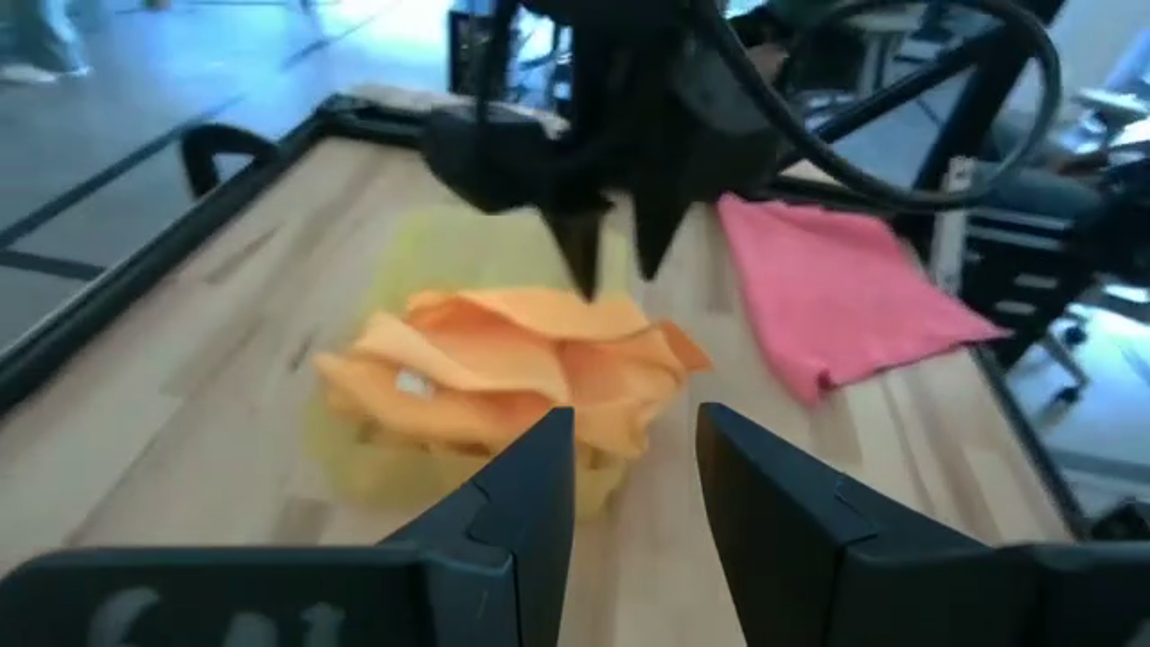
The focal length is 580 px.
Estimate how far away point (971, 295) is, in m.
0.73
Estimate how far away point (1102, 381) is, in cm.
182.8
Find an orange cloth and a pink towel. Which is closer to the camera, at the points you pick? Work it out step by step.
Orange cloth: at (453, 374), depth ≈ 32.8 cm
Pink towel: at (852, 315), depth ≈ 56.0 cm
Depths: 32.8 < 56.0
Closer to the camera: orange cloth
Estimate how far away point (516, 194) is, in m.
0.23
